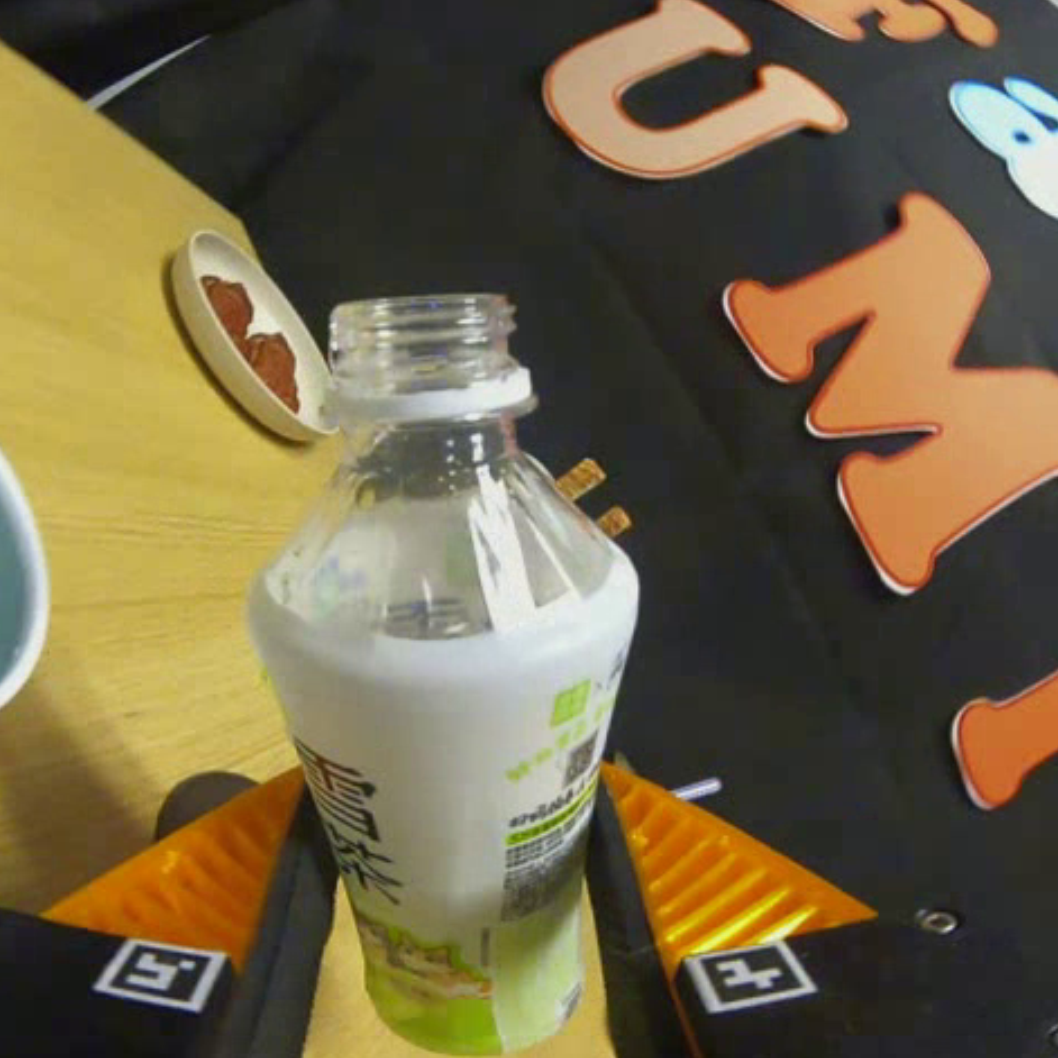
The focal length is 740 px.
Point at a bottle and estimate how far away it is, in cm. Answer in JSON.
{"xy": [441, 607], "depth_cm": 8.9}
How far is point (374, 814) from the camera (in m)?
0.099
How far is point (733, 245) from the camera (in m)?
0.630
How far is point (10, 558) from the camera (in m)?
0.110
